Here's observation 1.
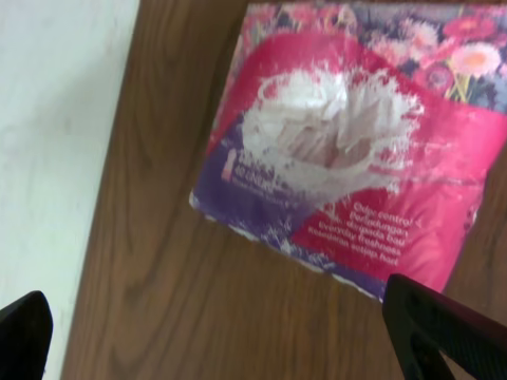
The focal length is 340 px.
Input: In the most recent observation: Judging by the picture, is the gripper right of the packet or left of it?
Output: left
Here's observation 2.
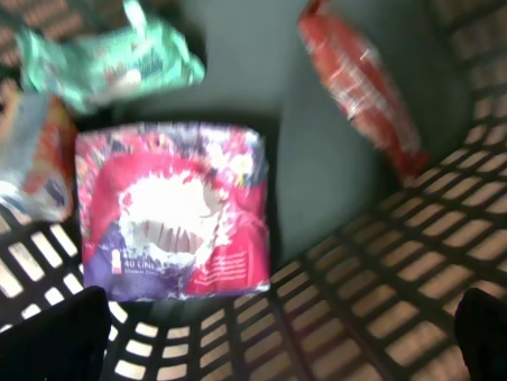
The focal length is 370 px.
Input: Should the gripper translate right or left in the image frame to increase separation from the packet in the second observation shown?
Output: right
